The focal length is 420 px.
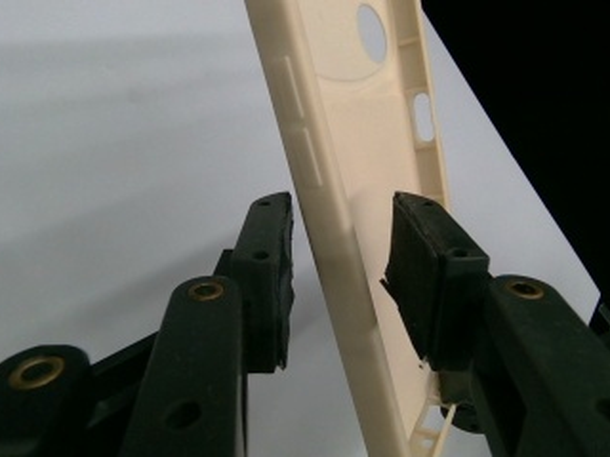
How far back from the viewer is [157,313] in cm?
18.8

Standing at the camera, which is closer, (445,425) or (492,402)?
(492,402)

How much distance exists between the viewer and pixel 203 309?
68 mm

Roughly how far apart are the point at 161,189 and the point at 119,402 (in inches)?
6.44

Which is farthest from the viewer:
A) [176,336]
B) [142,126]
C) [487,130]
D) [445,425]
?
[487,130]

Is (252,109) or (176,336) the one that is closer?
(176,336)

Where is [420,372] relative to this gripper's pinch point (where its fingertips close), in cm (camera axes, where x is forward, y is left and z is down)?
(4.1, -3.0, 5.1)

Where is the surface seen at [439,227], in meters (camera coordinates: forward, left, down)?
(0.086, -0.028, 0.000)

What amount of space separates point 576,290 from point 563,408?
1.700 feet

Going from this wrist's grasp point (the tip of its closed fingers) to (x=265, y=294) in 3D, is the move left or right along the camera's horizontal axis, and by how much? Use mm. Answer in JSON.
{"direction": "left", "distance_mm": 20}

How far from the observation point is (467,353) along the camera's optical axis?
0.079m

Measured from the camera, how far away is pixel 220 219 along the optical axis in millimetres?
226

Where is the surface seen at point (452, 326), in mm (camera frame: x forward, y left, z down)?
(77, -28, 19)

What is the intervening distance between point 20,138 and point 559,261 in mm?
521

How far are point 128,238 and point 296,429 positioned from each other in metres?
0.124

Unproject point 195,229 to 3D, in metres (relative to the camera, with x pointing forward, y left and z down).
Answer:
(0.215, 0.056, 0.000)

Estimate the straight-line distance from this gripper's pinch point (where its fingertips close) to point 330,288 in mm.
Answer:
23

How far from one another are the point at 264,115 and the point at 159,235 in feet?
0.379

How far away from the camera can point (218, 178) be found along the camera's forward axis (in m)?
0.235

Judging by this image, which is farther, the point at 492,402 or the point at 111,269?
the point at 111,269

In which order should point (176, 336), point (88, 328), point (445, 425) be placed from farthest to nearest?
1. point (88, 328)
2. point (445, 425)
3. point (176, 336)

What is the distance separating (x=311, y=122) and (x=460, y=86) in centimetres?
47.4

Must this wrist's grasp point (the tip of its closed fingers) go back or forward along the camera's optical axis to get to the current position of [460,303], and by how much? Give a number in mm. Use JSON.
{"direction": "back", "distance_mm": 35}

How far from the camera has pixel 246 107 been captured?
0.880 feet

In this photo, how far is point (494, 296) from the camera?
2.76 inches

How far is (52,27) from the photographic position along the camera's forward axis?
0.210 meters

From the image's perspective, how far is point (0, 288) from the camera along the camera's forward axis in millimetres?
158
